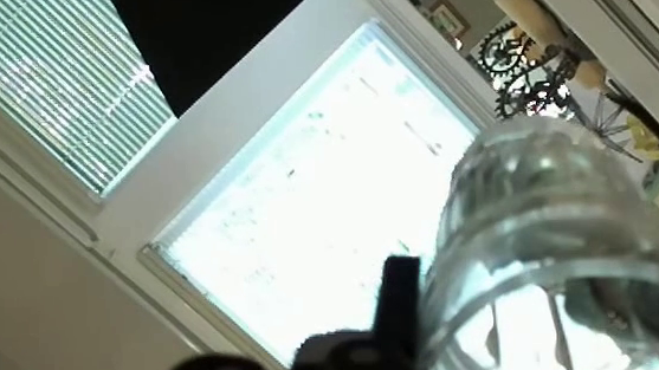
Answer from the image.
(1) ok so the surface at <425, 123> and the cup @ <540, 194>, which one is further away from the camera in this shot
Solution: The surface at <425, 123> lies farther out.
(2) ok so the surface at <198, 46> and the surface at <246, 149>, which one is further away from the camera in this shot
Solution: The surface at <246, 149> lies farther out.
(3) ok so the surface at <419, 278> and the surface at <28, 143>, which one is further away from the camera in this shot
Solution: The surface at <28, 143> lies farther out.
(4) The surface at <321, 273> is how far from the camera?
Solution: Its depth is about 2.44 metres.
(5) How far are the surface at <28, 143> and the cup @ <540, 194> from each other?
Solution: Approximately 2.45 metres.
